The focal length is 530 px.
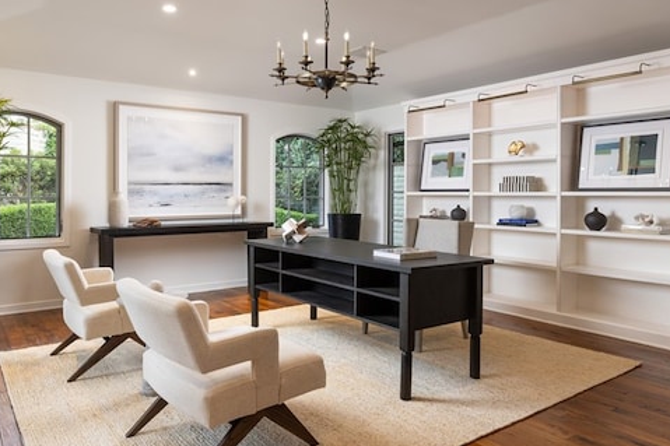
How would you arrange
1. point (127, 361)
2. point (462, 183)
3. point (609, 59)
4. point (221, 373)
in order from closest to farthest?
point (221, 373), point (127, 361), point (609, 59), point (462, 183)

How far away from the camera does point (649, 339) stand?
4.48 m

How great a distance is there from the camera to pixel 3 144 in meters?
4.99

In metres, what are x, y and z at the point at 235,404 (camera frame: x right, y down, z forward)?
(-0.43, 0.78, 2.30)

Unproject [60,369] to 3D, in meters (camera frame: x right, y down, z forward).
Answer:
(-1.87, 1.00, 3.56)

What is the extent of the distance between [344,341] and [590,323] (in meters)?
2.22

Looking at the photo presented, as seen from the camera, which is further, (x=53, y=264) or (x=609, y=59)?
(x=609, y=59)

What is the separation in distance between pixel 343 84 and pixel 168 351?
234 cm

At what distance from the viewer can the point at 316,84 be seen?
3.54m

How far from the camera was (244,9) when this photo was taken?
13.2ft

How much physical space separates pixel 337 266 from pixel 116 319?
1704mm

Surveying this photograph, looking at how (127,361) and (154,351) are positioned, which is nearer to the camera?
(154,351)

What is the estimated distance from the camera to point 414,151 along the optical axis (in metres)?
6.49

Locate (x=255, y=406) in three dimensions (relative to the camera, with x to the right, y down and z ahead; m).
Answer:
(-0.36, 0.81, 2.37)

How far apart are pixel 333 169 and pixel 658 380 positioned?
15.2ft

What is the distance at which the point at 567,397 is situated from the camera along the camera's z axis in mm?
3298

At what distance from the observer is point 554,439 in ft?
9.09

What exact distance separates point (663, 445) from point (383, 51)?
3.84 meters

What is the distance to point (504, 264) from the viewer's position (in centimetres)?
563

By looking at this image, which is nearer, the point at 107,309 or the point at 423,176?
the point at 107,309

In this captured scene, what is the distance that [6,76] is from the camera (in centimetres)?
498

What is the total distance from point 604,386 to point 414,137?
3.58m

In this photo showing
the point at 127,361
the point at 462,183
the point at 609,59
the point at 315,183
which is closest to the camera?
the point at 127,361
